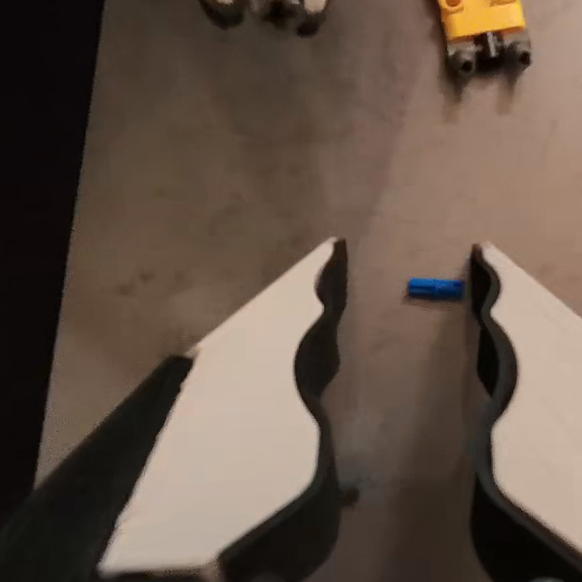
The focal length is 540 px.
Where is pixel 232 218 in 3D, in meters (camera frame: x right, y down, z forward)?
(-0.015, -0.021, 0.171)

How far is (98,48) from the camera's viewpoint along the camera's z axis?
192 mm

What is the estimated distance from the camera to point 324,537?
0.245 feet

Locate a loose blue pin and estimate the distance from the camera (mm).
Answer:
(435, 287), 147 mm

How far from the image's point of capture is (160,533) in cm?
7.1

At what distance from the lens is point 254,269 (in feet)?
0.55

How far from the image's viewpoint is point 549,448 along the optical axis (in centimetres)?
7.0

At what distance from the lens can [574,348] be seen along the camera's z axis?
3.42 inches

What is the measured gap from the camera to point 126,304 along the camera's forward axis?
177 millimetres

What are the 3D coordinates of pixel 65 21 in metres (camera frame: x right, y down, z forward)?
(-0.064, -0.081, 0.186)

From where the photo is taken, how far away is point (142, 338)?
174 mm
